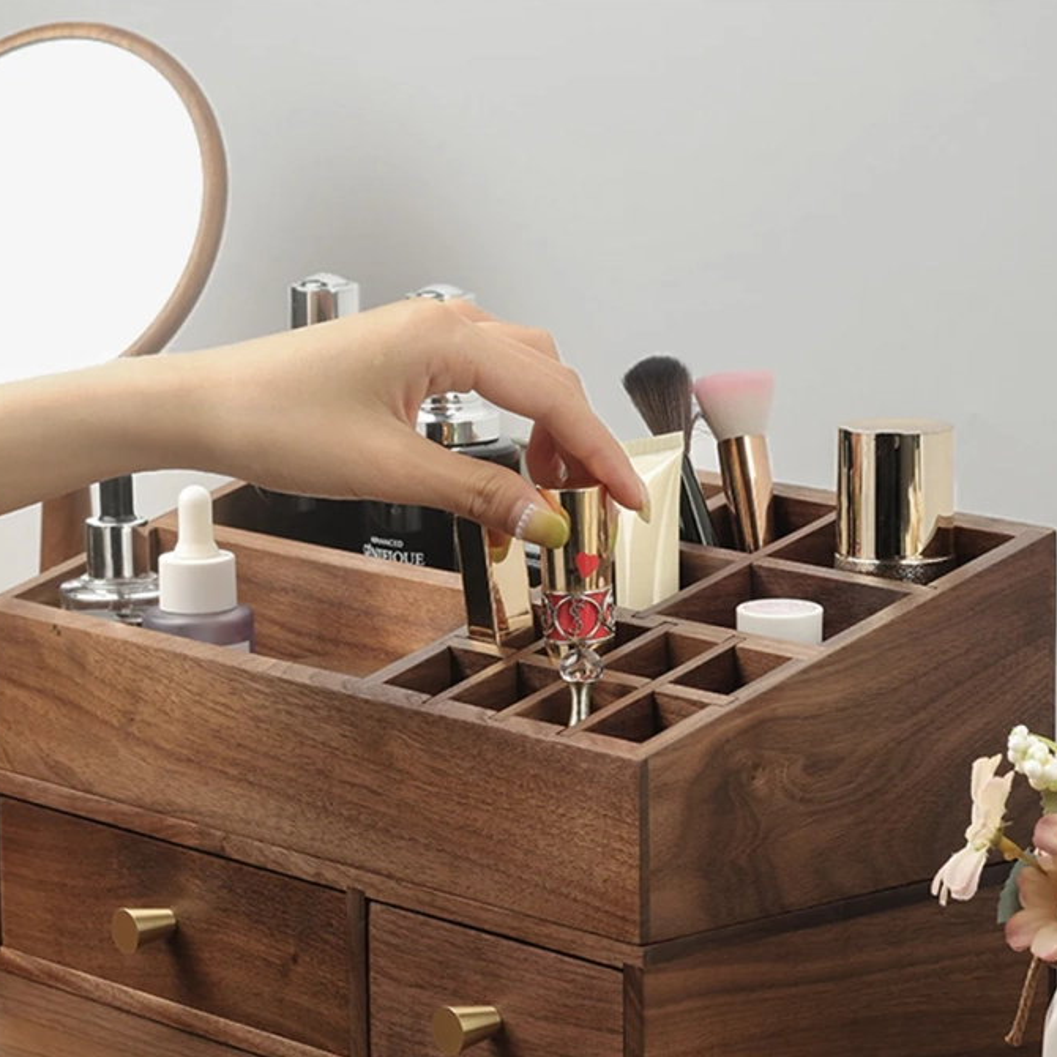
[request] Where along the depth axis is the makeup brush at <672, 417>, counting from the camera, in m? Reply in plain English.
[reply] Depth: 1.35 meters.
[request] Distance of the gold lipstick tube at <579, 590> from the lens, in m? Reply in plain English.
[reply] The camera is 1.22 meters from the gold lipstick tube at <579, 590>.
[request] how big is the gold lipstick tube at <579, 590> lengthwise
Measure in m. Reply in plain English.
[reply] Estimated 0.09 meters.
[request] Where along the depth axis is the white cream tube at <657, 535>, counting from the camera, in m? Reply in plain English.
[reply] 1.28 meters from the camera.
